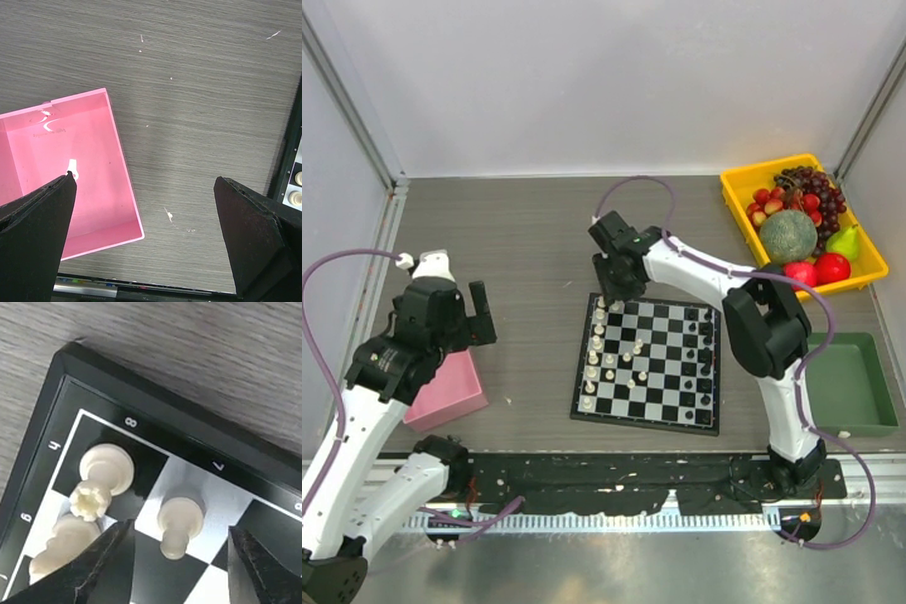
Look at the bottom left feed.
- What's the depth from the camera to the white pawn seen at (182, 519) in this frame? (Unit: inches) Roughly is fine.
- 6 in
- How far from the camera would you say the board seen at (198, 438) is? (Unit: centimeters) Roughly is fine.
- 15 cm
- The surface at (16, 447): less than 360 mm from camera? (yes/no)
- Yes
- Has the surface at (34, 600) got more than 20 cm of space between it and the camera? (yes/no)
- No
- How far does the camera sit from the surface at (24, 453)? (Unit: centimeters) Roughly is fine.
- 17 cm
